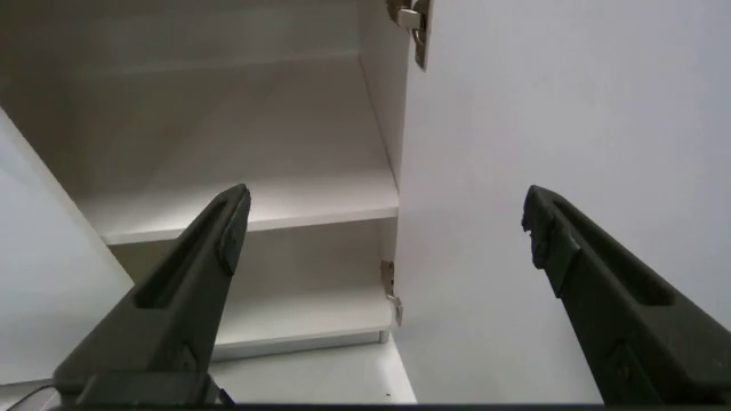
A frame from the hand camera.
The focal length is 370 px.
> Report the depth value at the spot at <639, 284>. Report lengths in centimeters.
The depth is 8.2 centimeters.
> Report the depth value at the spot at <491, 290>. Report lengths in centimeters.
The depth is 26.2 centimeters.
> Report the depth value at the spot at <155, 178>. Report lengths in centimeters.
The depth is 50.7 centimeters.
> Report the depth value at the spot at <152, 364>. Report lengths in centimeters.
The depth is 6.5 centimeters.
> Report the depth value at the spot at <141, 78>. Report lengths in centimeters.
The depth is 68.6 centimeters.
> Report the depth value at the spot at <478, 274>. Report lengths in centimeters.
The depth is 27.9 centimeters.
